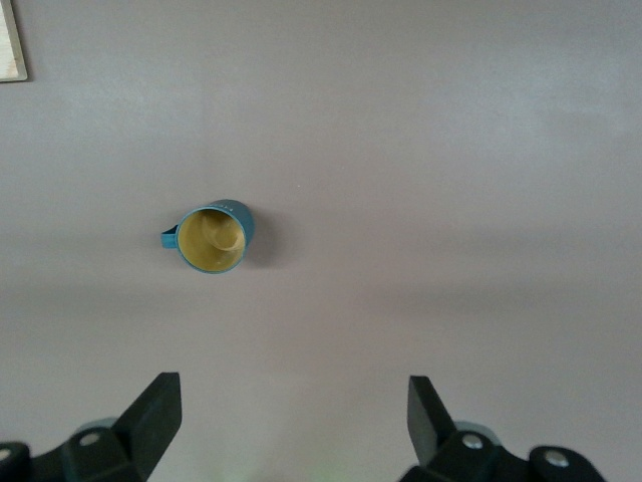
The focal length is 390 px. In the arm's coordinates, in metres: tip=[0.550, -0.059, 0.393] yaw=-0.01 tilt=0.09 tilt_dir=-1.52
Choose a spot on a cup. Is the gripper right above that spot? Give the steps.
Cup: pixel (213, 235)
Spot straight below the gripper: (311, 227)
Error right in the picture ≈ -0.138 m
Error up in the picture ≈ -0.007 m
Picture right, in the arm's axes = (cos(yaw), sin(yaw)) = (cos(-0.01), sin(-0.01)) = (1.000, -0.010)
Picture up, in the arm's axes = (-sin(yaw), cos(yaw)) = (0.010, 1.000)
Move = error right × picture right + error up × picture up = -0.138 × (1.000, -0.010) + (-0.007) × (0.010, 1.000) = (-0.138, -0.006) m
Goal = tip + move = (0.550, -0.059) + (-0.138, -0.006) = (0.412, -0.065) m
Distance to move = √((-0.138)² + (-0.006)²) = 0.138 m
Lined up (within 0.02 m)? 0.138 ≥ 0.02, so no
